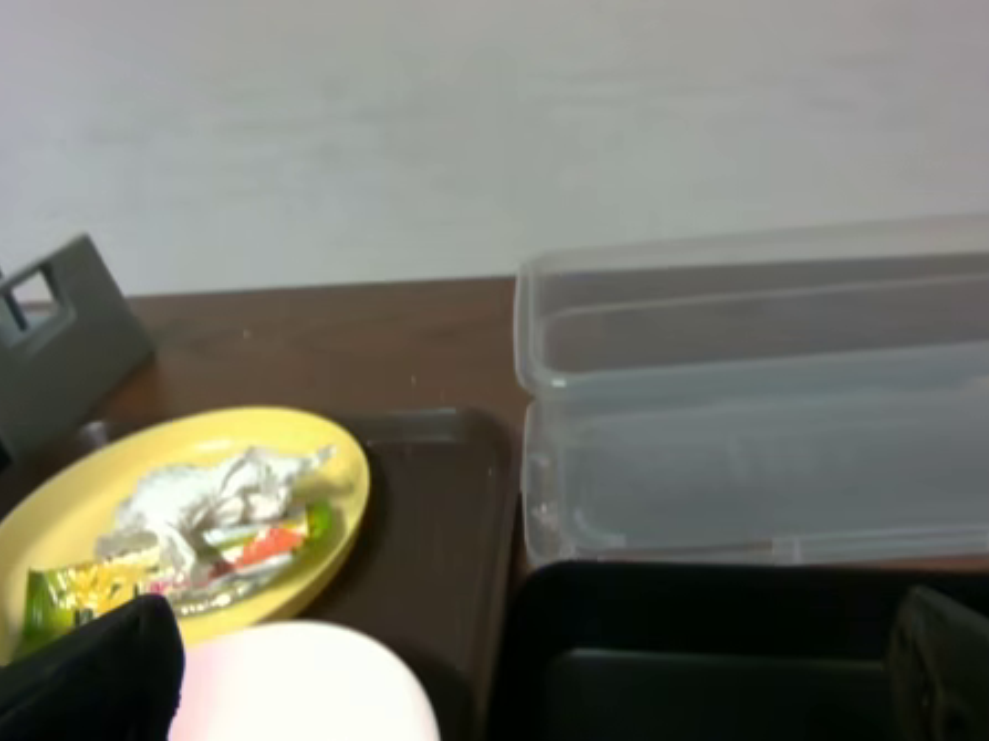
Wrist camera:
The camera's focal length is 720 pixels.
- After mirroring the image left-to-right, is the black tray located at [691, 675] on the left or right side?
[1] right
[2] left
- [2]
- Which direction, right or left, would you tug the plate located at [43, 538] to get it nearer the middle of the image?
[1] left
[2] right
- [2]
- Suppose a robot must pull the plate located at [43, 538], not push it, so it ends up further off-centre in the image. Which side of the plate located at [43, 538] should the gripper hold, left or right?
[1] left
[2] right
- [1]
